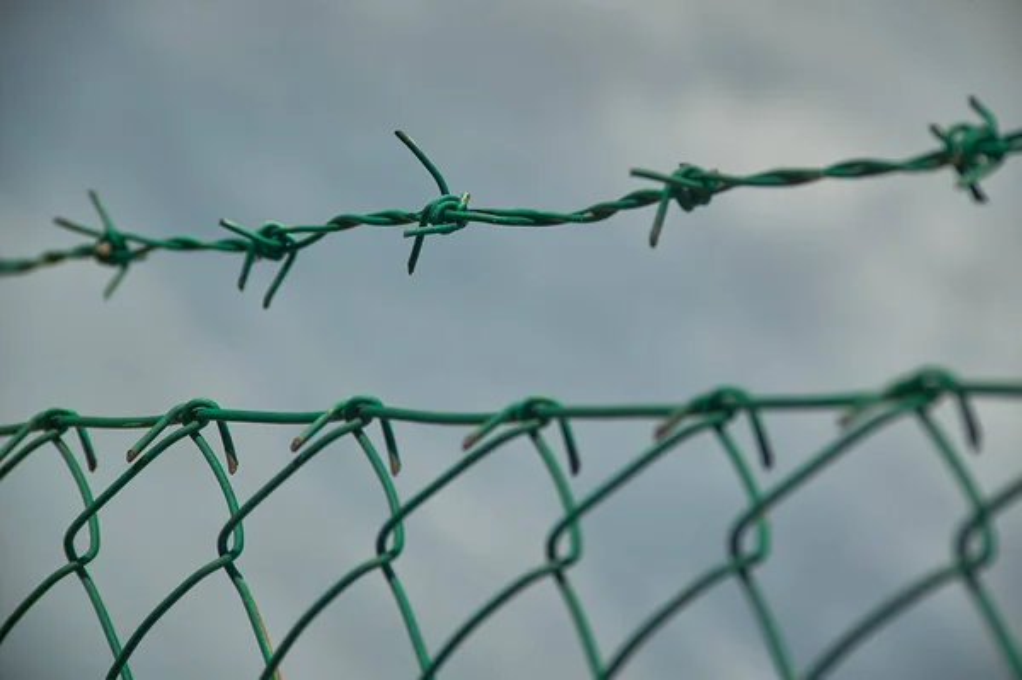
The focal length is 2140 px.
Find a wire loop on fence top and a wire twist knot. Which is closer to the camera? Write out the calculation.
Wire loop on fence top: pixel (927, 394), depth: about 63.7 cm
Wire twist knot: pixel (975, 149), depth: about 76.8 cm
Compare the depths: 63.7 < 76.8
Closer: wire loop on fence top
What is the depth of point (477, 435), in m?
0.740
